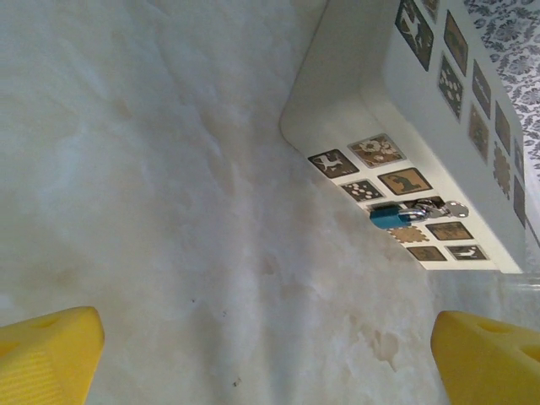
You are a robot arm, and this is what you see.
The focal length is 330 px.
> Check whether the white picture box seen at x=354, y=76 sits less than 100mm away from the jaw tips. (Y/N)
N.
> Relative to my fingertips, how far to the side is the blue padlock seen at x=388, y=215?
Right by 96mm.
> What forward distance along the gripper's axis separates the fingertips from the blue padlock seen at x=388, y=215?
~164mm.
